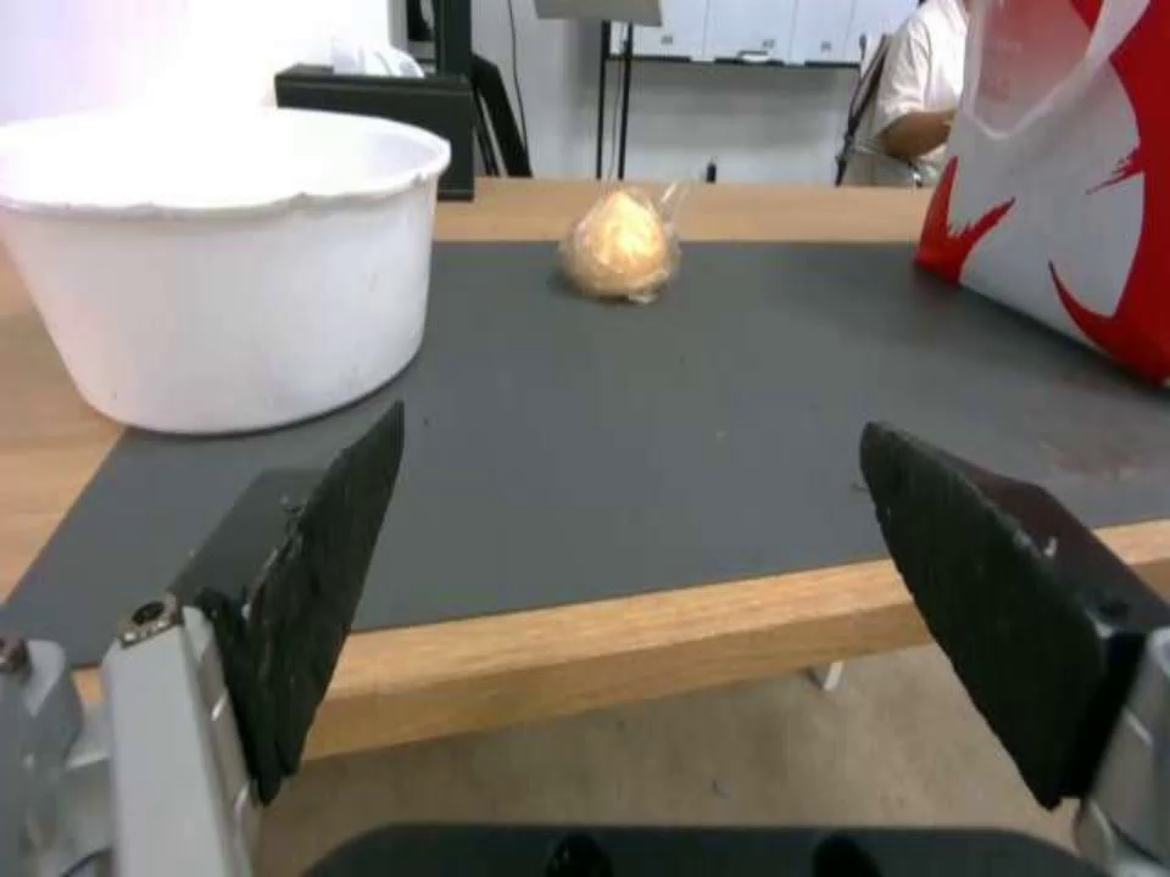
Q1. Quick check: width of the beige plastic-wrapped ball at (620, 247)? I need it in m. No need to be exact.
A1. Roughly 0.09 m.

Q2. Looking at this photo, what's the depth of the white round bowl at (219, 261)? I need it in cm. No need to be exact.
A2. 27 cm.

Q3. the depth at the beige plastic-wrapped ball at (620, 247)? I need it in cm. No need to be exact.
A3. The camera is 46 cm from the beige plastic-wrapped ball at (620, 247).

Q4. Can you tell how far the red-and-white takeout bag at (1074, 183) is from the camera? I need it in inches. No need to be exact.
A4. Close to 17 in.

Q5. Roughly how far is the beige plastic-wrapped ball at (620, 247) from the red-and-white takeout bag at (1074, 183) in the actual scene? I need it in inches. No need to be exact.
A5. I'd say 13 in.

